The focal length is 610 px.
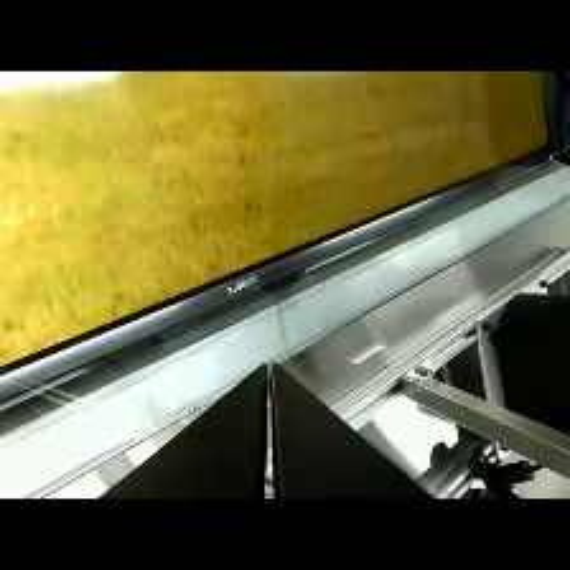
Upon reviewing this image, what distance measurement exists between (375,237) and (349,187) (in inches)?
2.02

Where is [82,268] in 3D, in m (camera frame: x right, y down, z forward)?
(-0.103, -0.015, 0.343)

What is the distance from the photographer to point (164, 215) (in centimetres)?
37.3

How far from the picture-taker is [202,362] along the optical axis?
0.383 meters

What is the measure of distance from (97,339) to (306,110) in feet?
0.734

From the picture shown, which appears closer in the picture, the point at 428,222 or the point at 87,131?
the point at 87,131

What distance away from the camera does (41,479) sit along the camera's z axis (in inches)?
12.60

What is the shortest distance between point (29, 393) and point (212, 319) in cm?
12.3

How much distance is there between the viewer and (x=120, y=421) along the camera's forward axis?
1.143 ft

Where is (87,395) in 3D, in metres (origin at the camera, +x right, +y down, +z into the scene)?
(-0.099, 0.056, 0.339)

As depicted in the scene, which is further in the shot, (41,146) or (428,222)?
(428,222)

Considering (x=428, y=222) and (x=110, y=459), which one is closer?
(x=110, y=459)

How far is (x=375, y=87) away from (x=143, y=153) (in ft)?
0.735

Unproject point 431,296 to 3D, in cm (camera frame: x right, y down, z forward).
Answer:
(14.7, 0.1, 54.3)

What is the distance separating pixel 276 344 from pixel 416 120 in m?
0.250

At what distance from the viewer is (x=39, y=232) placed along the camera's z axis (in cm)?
32.6

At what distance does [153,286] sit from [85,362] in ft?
0.206

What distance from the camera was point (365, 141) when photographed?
49.1cm

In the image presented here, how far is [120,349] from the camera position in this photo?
1.171 feet

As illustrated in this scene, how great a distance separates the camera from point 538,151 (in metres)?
0.685

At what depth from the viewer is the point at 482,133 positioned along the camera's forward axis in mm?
608
